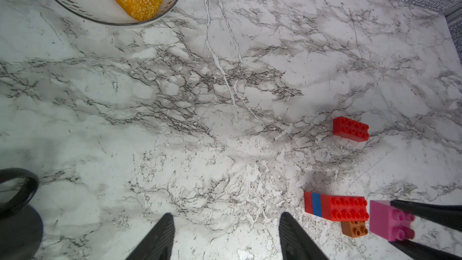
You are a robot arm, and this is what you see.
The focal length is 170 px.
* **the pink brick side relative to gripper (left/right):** Right.
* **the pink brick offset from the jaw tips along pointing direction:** 0.043 m.
